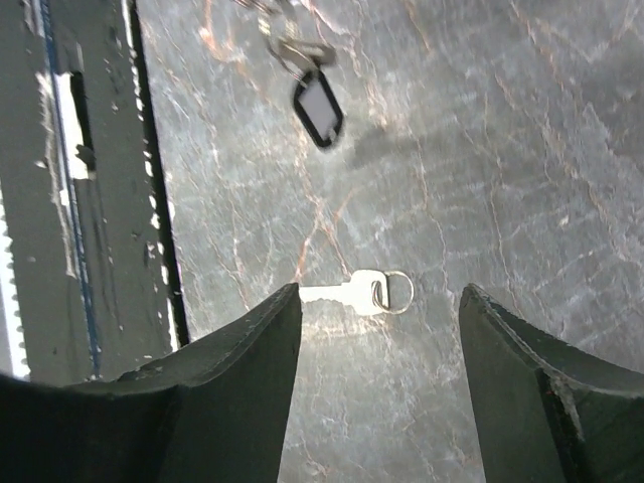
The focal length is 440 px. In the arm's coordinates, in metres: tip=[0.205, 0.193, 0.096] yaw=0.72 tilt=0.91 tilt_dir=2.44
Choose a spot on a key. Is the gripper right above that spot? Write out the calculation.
Key: at (358, 292)
Where the gripper would land: (411, 275)
Error right in the image ≈ -0.030 m
Error up in the image ≈ -0.010 m
Image right, in the arm's axes = (cos(yaw), sin(yaw)) = (cos(0.72), sin(0.72)) = (0.752, 0.659)
Image up, in the arm's axes = (-sin(yaw), cos(yaw)) = (-0.659, 0.752)
Move = error right × image right + error up × image up = -0.030 × (0.752, 0.659) + (-0.010) × (-0.659, 0.752) = (-0.016, -0.027) m
New position = tip + move = (0.205, 0.193) + (-0.016, -0.027) = (0.189, 0.166) m
Distance to move = √((-0.016)² + (-0.027)²) = 0.031 m
Lined up (within 0.02 m)? 0.031 ≥ 0.02, so no
